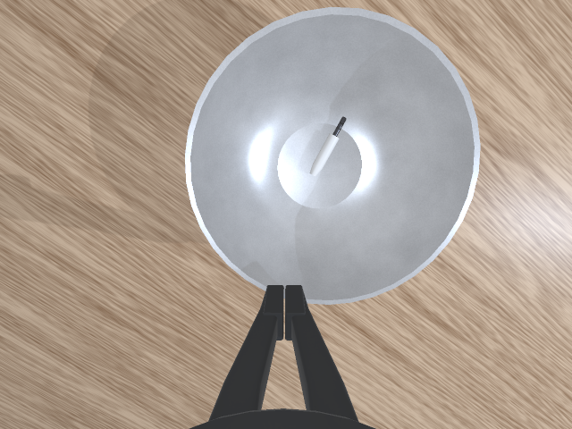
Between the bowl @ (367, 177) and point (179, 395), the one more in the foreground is the bowl @ (367, 177).
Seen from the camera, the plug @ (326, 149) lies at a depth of 186 mm.
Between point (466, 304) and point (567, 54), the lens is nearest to point (567, 54).
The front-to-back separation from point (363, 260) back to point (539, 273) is 36 mm.
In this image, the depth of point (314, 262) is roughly 191 mm.
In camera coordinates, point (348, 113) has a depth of 186 mm.
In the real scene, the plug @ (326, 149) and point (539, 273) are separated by 208 mm, point to point.
